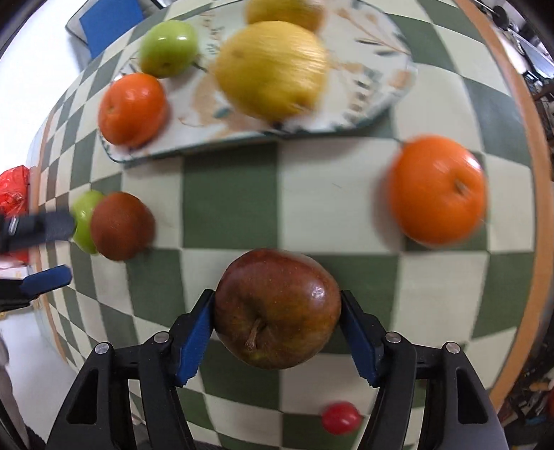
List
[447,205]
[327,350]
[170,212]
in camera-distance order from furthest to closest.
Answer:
[170,212] → [327,350] → [447,205]

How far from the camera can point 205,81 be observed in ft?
0.476

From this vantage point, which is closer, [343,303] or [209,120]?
[343,303]

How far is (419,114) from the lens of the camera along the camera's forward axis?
0.117 meters

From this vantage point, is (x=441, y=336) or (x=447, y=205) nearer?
(x=447, y=205)

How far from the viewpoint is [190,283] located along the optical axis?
0.159 m

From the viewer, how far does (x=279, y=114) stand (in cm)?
9.7

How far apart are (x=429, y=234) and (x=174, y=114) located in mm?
195

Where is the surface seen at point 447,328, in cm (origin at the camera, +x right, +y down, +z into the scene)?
(12.9, 7.5, 11.4)

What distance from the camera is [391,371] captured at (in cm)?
4.9

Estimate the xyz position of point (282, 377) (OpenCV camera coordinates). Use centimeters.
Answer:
(0.4, 12.1, 14.4)

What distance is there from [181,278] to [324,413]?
162 mm

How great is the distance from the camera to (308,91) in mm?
85

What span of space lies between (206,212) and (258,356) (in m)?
0.105

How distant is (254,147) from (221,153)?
2.5cm

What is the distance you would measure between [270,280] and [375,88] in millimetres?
127

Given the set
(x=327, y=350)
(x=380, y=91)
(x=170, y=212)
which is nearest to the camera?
(x=380, y=91)

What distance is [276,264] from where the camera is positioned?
0.294 feet

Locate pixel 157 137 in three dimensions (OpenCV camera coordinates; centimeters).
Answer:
(-9.5, -7.1, 14.8)

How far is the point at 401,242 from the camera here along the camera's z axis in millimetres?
124

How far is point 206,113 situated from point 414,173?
142 mm

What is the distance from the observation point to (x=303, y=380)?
14.0cm

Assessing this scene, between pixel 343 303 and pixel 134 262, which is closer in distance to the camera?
pixel 343 303
